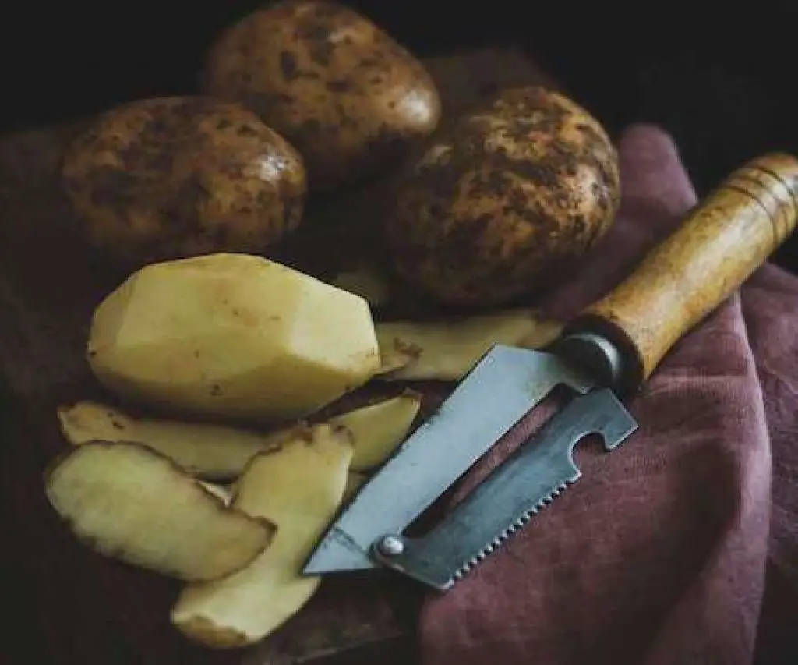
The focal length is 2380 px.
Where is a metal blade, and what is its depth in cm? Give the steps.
Location: (442, 453)
Endpoints: (305, 572), (550, 355)
Span in pixels = √((550 - 305)² + (572 - 355)²) = 327 px
Actual span ≈ 9.8 cm
Depth = focal length · actual span / span in pixels = 2380 · 9.8 / 327 = 71.3 cm
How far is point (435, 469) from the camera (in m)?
0.707
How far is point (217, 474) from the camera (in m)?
0.712
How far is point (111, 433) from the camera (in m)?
0.716
